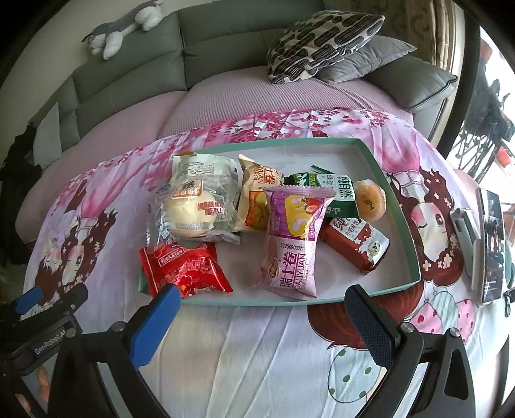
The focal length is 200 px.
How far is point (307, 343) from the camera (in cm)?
15.7
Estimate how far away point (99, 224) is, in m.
0.281
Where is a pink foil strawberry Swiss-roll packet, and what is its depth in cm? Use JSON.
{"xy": [297, 208], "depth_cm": 16.4}
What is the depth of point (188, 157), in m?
0.232
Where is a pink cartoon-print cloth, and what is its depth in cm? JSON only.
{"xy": [92, 235], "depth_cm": 26.8}
